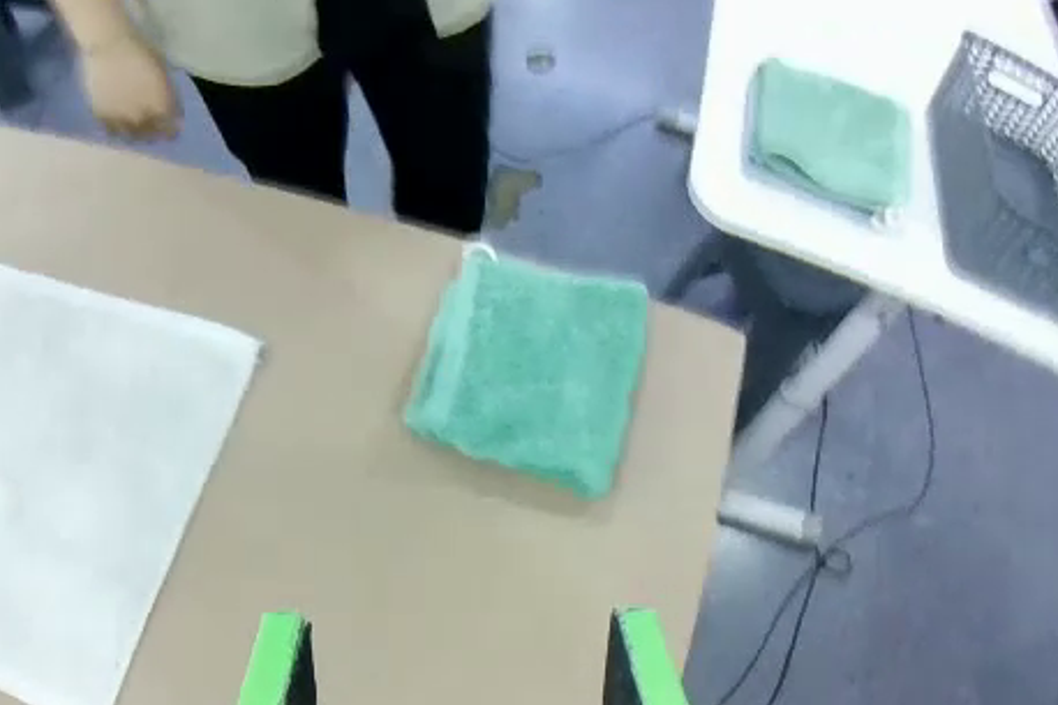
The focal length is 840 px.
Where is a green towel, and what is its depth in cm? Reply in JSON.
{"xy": [530, 368], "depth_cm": 65.8}
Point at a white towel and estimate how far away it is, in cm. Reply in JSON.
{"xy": [21, 475], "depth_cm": 62.2}
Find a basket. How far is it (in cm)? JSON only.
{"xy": [1038, 176], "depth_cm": 82.7}
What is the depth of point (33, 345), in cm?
66.7
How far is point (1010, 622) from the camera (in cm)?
148.9
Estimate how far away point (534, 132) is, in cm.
195.4
